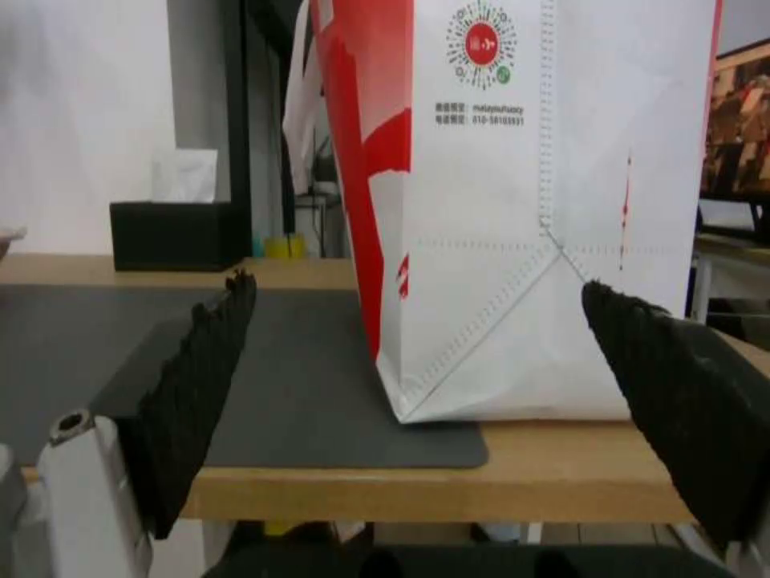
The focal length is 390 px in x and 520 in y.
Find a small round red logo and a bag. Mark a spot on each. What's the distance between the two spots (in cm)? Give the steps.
Small round red logo: pixel (482, 45), depth ≈ 24.6 cm
Bag: pixel (517, 137), depth ≈ 25.0 cm
Gap across the image ≈ 5.0 cm
Depth gap = 25.0 - 24.6 = 0.4 cm
Straight-line distance = √(gap across the image² + depth gap²) = √(5.0² + 0.4²) = 5.0 cm
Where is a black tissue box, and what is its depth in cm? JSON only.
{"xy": [156, 235], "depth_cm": 70.4}
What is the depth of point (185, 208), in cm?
69.8
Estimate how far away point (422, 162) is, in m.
0.253
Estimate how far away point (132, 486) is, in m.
0.070
